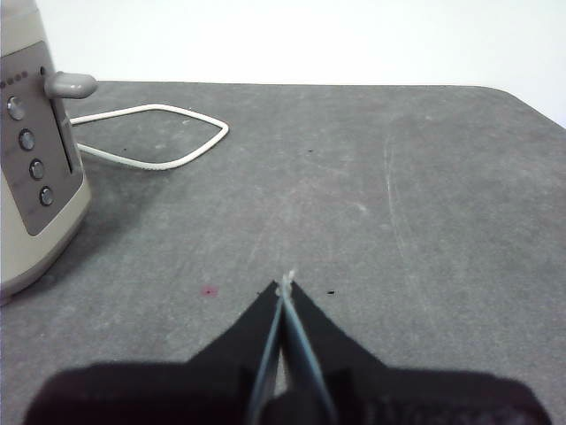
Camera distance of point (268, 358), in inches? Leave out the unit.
3.6

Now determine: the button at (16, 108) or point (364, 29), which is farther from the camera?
point (364, 29)

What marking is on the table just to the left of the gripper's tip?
A small reddish spot

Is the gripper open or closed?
The gripper looks closed, with its fingertips together.

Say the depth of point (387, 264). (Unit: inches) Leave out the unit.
12.5

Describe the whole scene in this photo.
A mostly empty dark grey tabletop stretches out in front of the gripper, with a plain white background behind it. At the left edge is part of a beige and grey appliance that looks like a toaster, with a lever and a column of round buttons. A white cord lies in a loop on the table beside it.

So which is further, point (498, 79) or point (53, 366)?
point (498, 79)

